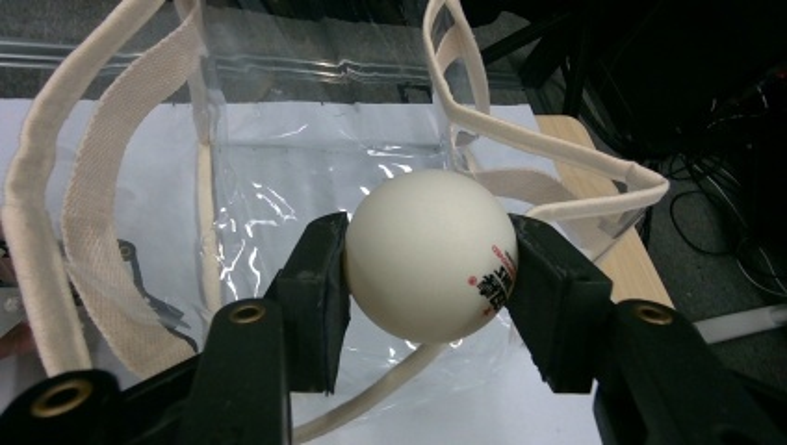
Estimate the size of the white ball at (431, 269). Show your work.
Actual size ≈ 3.7 cm
Edges: (431, 171), (431, 342)
Size in pixels = 342 - 171 = 171 px
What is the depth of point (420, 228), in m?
0.081
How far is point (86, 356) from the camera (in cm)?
11.3
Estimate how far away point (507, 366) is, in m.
0.326
